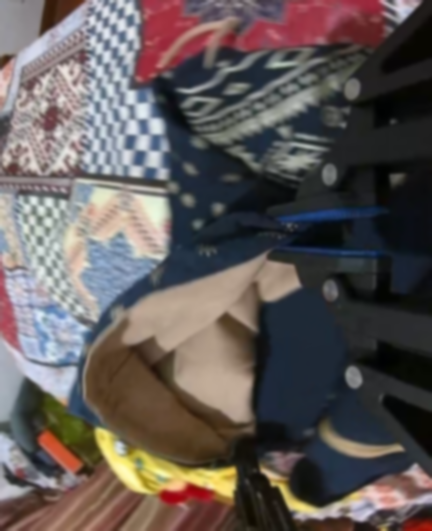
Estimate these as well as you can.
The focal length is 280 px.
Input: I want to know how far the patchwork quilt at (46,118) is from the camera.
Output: 11.4 in
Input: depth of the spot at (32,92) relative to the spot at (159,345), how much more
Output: 4.2 in
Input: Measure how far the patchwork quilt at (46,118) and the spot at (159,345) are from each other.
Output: 13.3 in
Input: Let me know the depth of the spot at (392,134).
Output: 1.9 in
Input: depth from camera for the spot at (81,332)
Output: 18.6 in
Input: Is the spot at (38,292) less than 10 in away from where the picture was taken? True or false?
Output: false
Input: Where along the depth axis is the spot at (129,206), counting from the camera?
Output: 9.2 in
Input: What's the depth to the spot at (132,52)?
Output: 7.4 in
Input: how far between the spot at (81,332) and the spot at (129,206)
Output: 13.8 in
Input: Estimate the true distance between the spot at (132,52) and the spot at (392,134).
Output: 9.6 in
